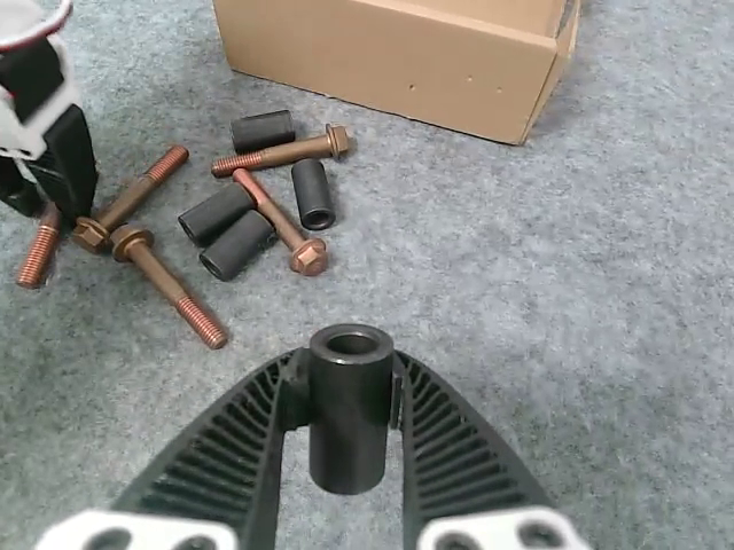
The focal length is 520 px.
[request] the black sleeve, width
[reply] 2 centimeters
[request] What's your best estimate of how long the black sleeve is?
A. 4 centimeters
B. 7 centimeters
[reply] A. 4 centimeters
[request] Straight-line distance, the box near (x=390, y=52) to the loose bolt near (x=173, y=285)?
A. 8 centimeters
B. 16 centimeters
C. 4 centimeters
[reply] B. 16 centimeters
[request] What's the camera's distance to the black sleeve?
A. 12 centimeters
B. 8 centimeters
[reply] A. 12 centimeters
